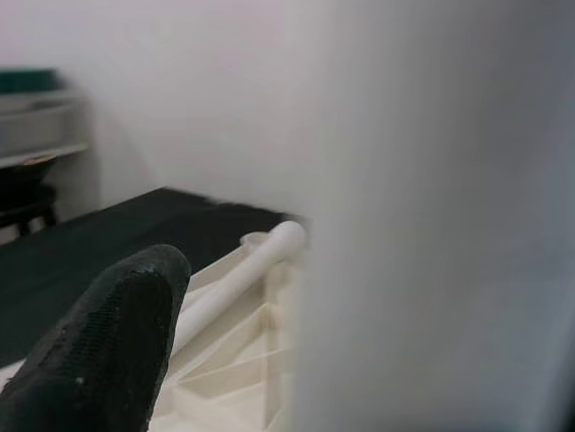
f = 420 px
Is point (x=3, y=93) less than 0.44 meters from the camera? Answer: no
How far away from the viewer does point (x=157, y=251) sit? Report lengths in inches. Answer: 3.7 inches
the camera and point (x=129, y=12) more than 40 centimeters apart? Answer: yes
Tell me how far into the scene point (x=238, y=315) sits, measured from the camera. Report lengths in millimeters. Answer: 505 millimeters
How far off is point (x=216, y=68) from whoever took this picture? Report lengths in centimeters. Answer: 83.1 centimeters
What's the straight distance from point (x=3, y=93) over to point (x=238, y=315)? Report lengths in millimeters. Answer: 721 millimeters
